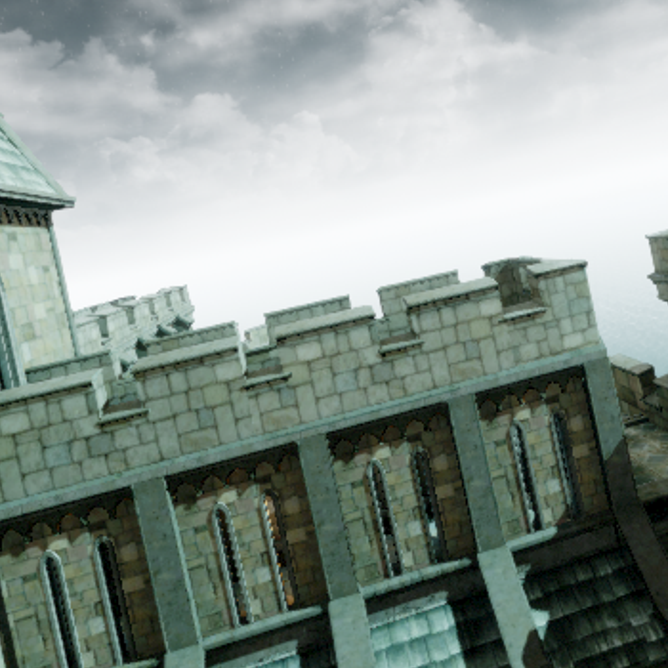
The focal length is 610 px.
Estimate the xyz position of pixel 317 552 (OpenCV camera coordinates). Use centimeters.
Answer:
(-18, 436, 1385)

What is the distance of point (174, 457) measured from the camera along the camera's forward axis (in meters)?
13.2

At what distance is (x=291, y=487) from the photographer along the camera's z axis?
44.7ft

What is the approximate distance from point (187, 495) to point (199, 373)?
2.48 metres

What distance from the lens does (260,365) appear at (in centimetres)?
1647

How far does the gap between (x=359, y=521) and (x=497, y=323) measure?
5.06 metres

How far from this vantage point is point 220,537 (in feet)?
45.0

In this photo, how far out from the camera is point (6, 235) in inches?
644

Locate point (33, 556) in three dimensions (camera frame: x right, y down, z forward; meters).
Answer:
(-5.56, 4.04, 13.61)

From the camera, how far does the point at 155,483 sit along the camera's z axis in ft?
43.4

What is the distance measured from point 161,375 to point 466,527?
7.19m

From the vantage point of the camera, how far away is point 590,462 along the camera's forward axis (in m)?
13.8

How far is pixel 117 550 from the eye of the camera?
44.8 feet

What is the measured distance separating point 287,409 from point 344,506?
8.03 feet

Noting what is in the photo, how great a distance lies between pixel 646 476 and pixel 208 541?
1099 centimetres

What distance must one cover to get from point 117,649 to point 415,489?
645cm

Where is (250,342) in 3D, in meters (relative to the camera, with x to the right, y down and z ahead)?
(-6.59, 0.29, 54.34)

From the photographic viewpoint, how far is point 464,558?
13883mm
